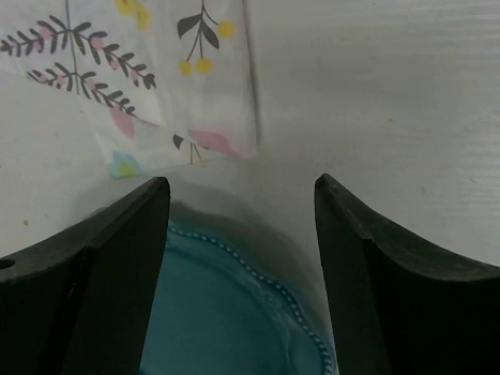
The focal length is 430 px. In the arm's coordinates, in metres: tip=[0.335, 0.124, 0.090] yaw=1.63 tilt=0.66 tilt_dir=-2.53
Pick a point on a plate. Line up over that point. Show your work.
Plate: pixel (226, 324)
Where the gripper would land: (295, 128)
Offset right in the picture ~ -0.037 m
Offset up in the picture ~ -0.123 m
Picture right, in the arm's axes = (cos(yaw), sin(yaw)) = (cos(1.63), sin(1.63)) = (-0.059, 0.998)
Picture up, in the arm's axes = (-sin(yaw), cos(yaw)) = (-0.998, -0.059)
Move = offset right * picture right + offset up * picture up = -0.037 * (-0.059, 0.998) + (-0.123) * (-0.998, -0.059) = (0.125, -0.030) m
Goal = tip + move = (0.335, 0.124) + (0.125, -0.030) = (0.460, 0.094) m
Distance to move = sqrt(0.125**2 + (-0.030)**2) = 0.129 m
Lined up before moving (within 0.02 m)? 0.129 >= 0.02, so no
